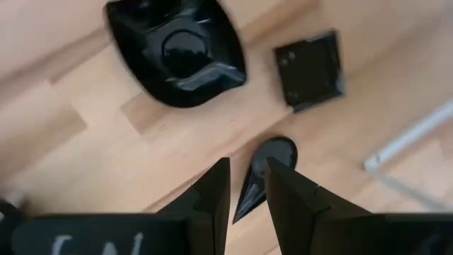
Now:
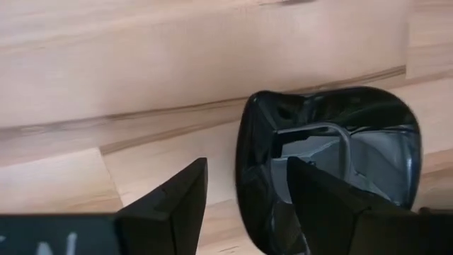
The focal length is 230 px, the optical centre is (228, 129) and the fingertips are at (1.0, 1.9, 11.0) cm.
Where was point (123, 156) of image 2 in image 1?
[66, 82]
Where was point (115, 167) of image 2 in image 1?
[65, 92]
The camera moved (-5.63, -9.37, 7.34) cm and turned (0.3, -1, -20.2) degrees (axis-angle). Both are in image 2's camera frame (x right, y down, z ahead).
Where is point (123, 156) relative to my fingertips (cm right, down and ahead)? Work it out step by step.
Same point in image 1: (66, 82)
Lens distortion: small
With the camera's turn undone = (66, 82) rotated by (-0.3, 1, 20.2) degrees = (98, 32)
Parallax in y = 32 − 156 = -124 px
Pixels from centre = 32 − 129 = -97 px
Depth = (focal length × move down − pixels from centre × move ahead) / parallax = (230 × (-9.37) − (-97) × 7.34) / (-124) = (-2155.1 − (-711.98)) / (-124) = -1443.12 / (-124) = 11.6 cm
Right of the camera = (x − centre x) × depth / focal length = (123 − 228) × 11.6 / 230 = -5.3 cm
Down from the camera = (y − centre y) × depth / focal length = (156 − 129) × 11.6 / 230 = 1.4 cm
From the fingertips = (right, down, depth) − fingertips = (-5.3, 1.4, 11.6) − (1.0, 1.9, 11.0) = (-6.3, -0.5, 0.6) cm
Would closing now pinch that exact spot? no
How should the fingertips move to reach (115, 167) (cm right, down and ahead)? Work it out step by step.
Same point in image 1: (65, 92)
Lens distortion: small
With the camera's turn undone = (65, 92) rotated by (-0.3, 1, 20.2) degrees = (93, 41)
Parallax in y = 41 − 167 = -126 px
Pixels from centre = 41 − 129 = -88 px
Depth = (focal length × move down − pixels from centre × move ahead) / parallax = (230 × (-9.37) − (-88) × 7.34) / (-126) = (-2155.1 − (-645.92)) / (-126) = -1509.18 / (-126) = 12.0 cm
Right of the camera = (x − centre x) × depth / focal length = (115 − 228) × 12.0 / 230 = -5.9 cm
Down from the camera = (y − centre y) × depth / focal length = (167 − 129) × 12.0 / 230 = 2.0 cm
From the fingertips = (right, down, depth) − fingertips = (-5.9, 2.0, 12.0) − (1.0, 1.9, 11.0) = (-6.9, 0.1, 1.0) cm
Would closing now pinch that exact spot? no
